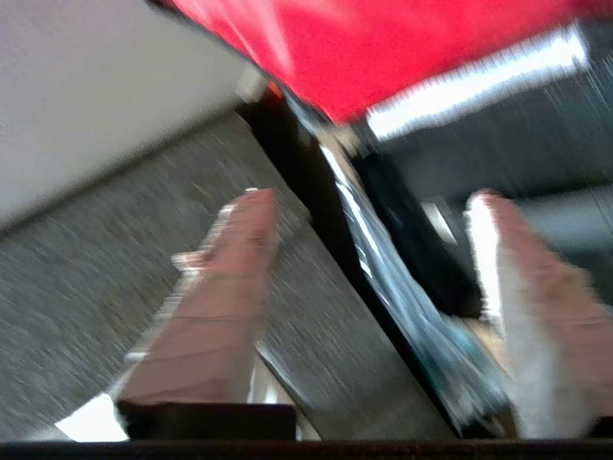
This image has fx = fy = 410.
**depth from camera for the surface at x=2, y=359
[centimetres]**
I'd estimate 61 cm.

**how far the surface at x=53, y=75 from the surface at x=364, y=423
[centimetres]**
roughly 73 cm

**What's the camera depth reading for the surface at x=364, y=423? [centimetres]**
78 cm from the camera.

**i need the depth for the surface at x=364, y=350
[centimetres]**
Approximately 80 cm.

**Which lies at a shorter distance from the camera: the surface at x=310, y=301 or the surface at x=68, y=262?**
The surface at x=68, y=262, I think.

